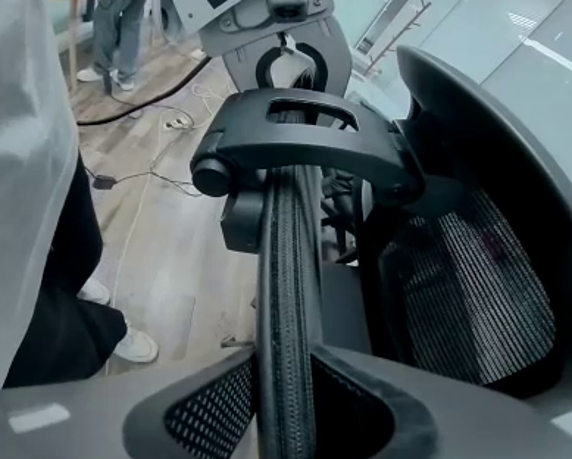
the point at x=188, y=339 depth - 75.2 cm
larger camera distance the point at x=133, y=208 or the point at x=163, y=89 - The point at x=163, y=89
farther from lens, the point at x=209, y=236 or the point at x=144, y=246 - The point at x=209, y=236
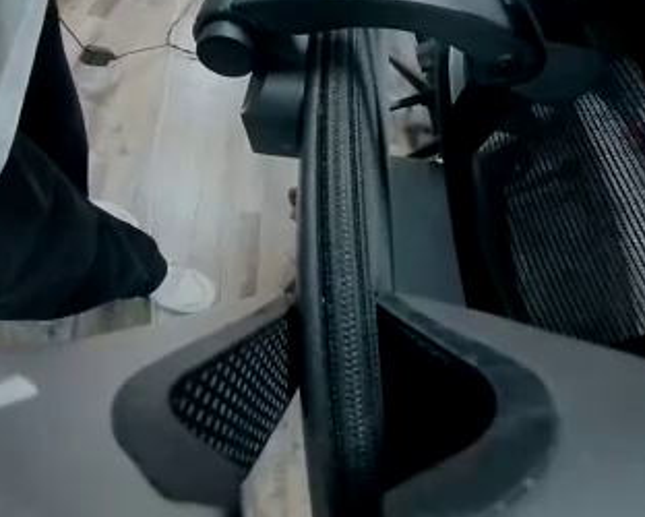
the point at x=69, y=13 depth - 70.7 cm
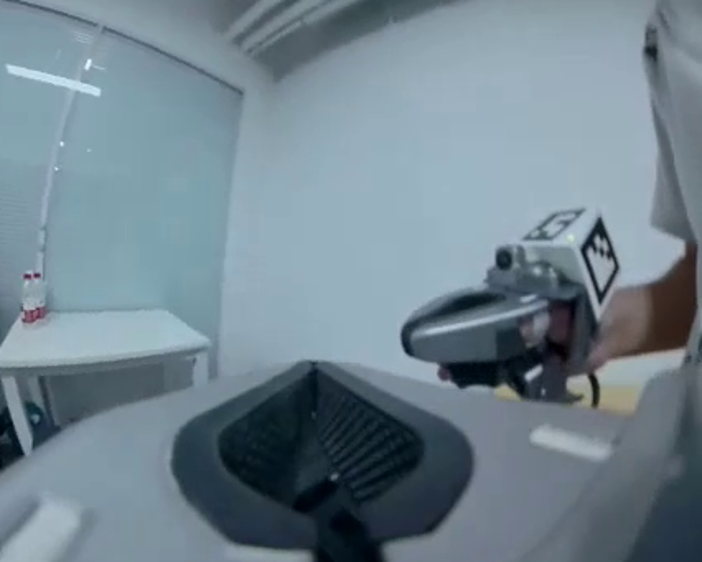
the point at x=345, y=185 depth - 128.7 cm
